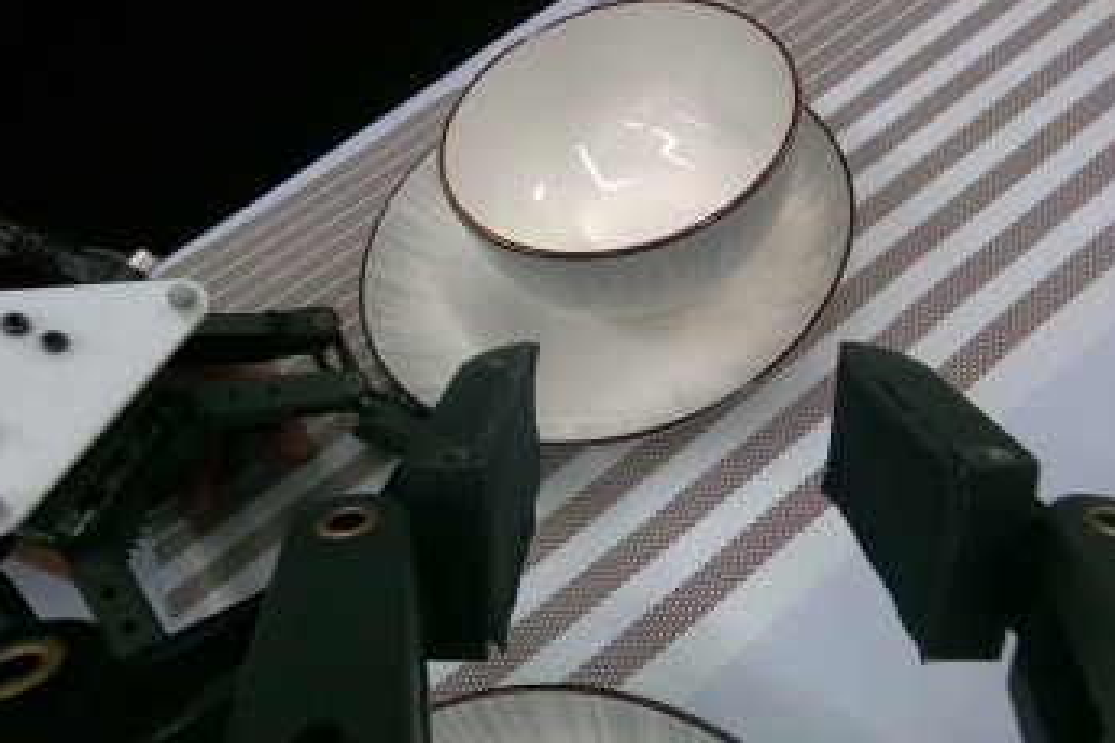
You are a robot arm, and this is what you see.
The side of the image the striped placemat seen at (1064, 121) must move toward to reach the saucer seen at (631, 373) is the left.
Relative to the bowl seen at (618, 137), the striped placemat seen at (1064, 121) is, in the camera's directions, 6.8 in to the right, 0.3 in up and 0.2 in forward.
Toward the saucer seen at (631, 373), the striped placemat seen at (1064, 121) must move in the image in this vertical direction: down.
